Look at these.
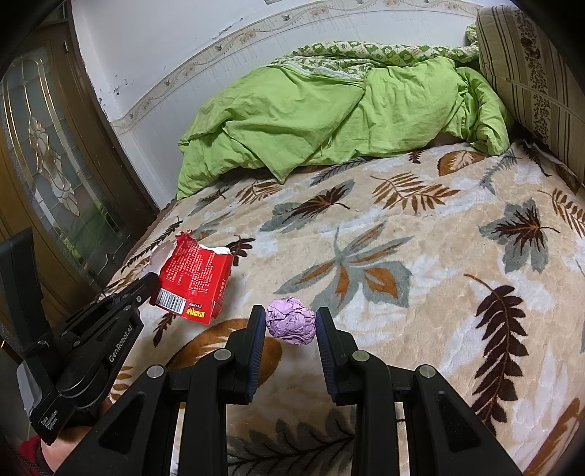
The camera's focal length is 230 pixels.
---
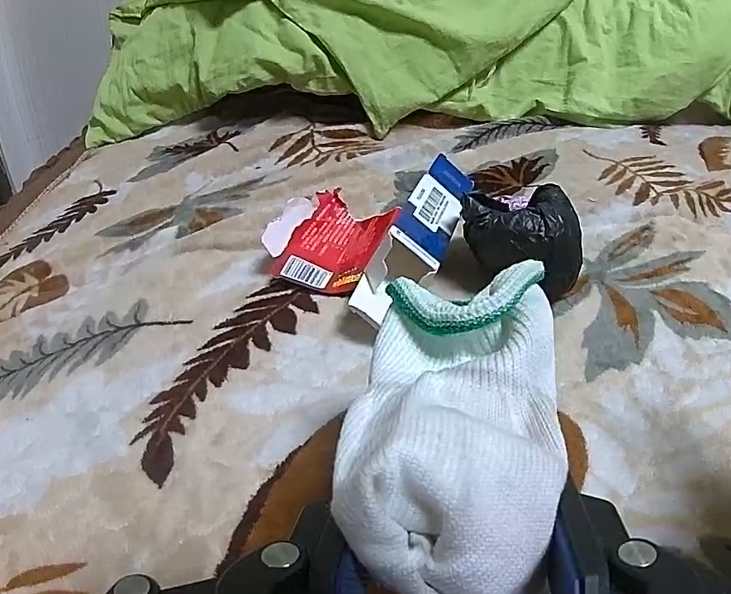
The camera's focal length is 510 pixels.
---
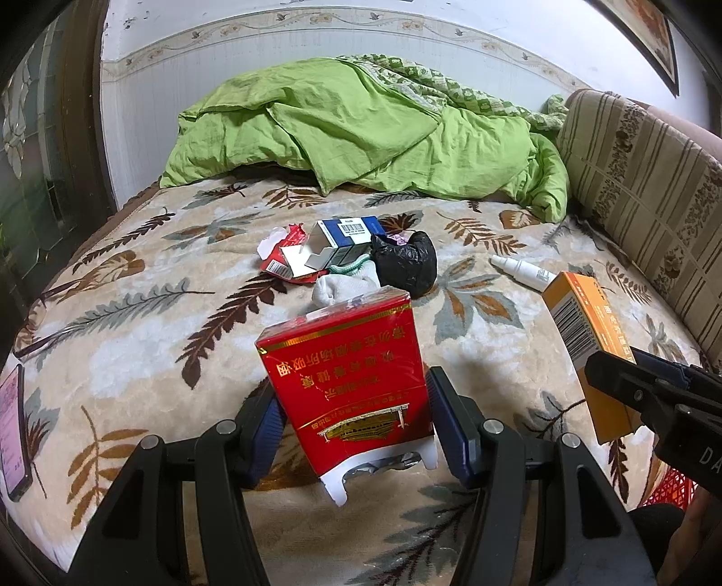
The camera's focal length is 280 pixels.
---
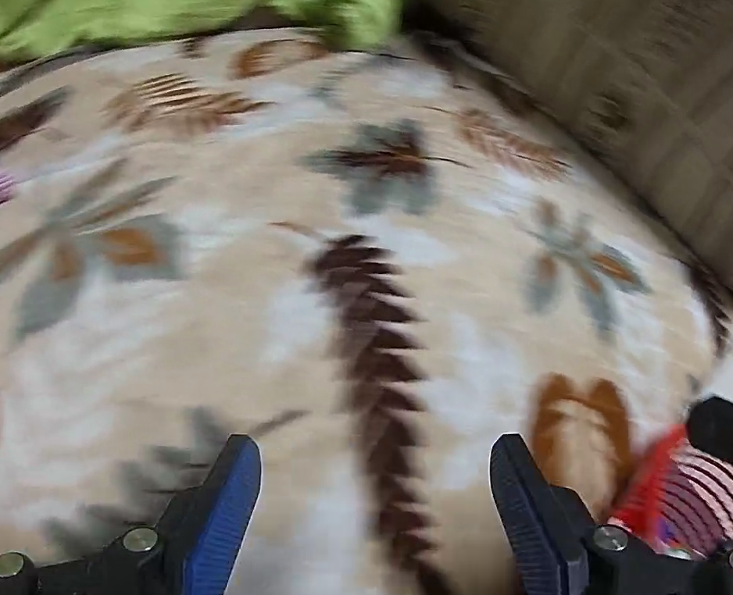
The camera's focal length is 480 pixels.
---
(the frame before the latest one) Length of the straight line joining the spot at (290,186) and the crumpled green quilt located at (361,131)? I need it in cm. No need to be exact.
19 cm
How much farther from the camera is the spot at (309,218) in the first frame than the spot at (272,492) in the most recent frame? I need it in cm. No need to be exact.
17 cm
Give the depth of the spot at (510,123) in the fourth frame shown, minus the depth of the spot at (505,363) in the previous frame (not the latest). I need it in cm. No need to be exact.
33 cm
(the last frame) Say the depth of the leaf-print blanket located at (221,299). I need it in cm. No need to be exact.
26 cm
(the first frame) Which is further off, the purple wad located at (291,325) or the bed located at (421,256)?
The bed
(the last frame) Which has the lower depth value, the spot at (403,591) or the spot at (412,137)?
The spot at (403,591)
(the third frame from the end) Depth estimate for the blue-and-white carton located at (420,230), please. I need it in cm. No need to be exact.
28 cm
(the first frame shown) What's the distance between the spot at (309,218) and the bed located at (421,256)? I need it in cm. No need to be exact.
19 cm
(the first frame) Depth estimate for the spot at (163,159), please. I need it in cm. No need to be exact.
96 cm
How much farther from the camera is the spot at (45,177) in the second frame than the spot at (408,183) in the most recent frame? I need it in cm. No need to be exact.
23 cm
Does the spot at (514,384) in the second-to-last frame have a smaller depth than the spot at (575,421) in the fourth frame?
Yes
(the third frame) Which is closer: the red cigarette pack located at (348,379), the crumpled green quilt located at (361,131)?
The red cigarette pack
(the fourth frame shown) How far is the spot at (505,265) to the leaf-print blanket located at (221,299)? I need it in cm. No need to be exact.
20 cm
